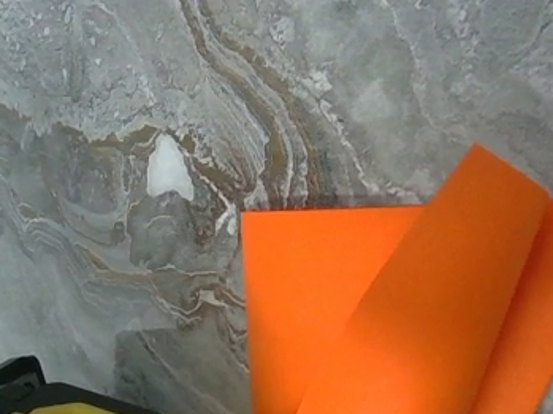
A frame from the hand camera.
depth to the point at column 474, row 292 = 95 mm.
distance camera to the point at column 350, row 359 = 102 mm.
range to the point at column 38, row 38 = 217 mm.
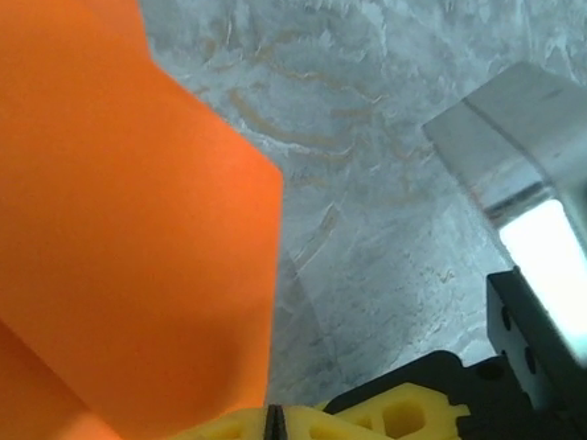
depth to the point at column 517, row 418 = 111 mm.
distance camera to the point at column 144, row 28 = 104 mm.
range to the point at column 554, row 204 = 71 mm.
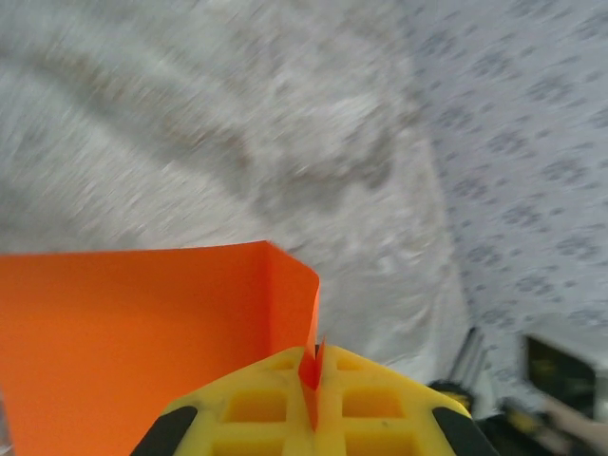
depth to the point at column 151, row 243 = 202 mm.
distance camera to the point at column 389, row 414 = 69 mm.
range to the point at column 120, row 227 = 190 mm.
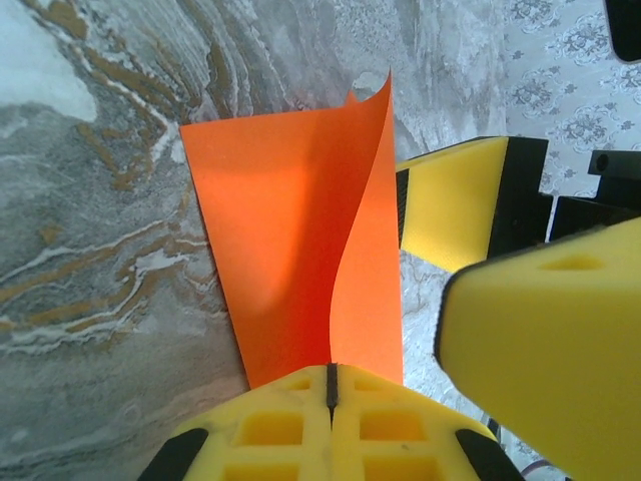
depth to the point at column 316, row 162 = 112 mm.
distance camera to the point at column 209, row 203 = 84 mm.
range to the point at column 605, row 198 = 139 mm.
